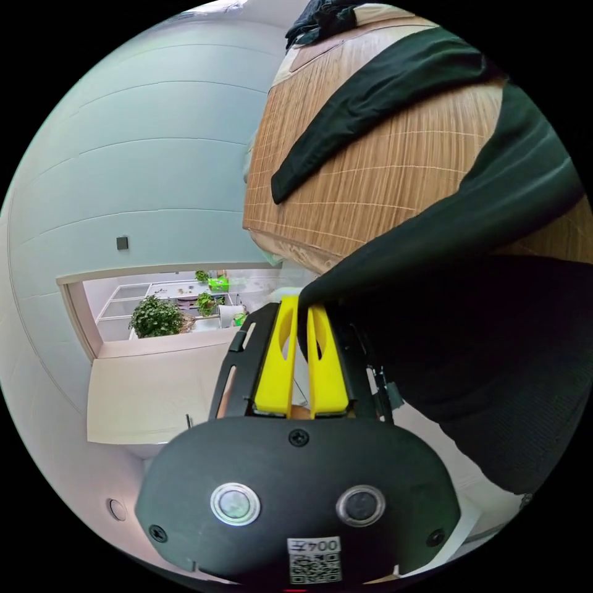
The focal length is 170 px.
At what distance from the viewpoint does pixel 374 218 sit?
28.2 cm

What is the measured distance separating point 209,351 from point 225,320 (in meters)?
1.05

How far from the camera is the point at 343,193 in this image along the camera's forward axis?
33.3cm

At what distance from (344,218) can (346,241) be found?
0.05 meters

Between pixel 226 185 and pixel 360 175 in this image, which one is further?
pixel 226 185

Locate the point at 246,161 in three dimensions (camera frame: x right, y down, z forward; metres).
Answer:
(-0.436, -1.147, 1.108)

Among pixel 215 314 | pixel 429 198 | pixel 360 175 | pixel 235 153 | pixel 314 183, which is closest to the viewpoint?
pixel 429 198

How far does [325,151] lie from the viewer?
0.33m

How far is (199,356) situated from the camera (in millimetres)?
1707

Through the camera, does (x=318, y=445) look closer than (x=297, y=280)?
Yes

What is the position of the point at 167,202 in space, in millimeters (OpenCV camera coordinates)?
(-1077, -806, 1030)

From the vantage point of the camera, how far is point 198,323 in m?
2.75

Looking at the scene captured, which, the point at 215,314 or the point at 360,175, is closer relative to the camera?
the point at 360,175

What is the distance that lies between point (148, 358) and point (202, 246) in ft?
4.48

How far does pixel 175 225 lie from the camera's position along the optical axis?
114.4 cm

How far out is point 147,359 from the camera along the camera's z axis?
54.82 inches

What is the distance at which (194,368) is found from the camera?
1559 millimetres

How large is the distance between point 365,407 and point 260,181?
0.86m

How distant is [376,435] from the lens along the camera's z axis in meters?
0.04

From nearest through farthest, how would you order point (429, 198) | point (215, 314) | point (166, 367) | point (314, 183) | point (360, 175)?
point (429, 198) < point (360, 175) < point (314, 183) < point (166, 367) < point (215, 314)

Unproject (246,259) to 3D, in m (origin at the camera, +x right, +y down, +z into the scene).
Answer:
(-0.520, -0.414, 1.621)

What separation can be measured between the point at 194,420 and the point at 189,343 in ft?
3.08

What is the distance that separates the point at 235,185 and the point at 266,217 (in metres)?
1.00
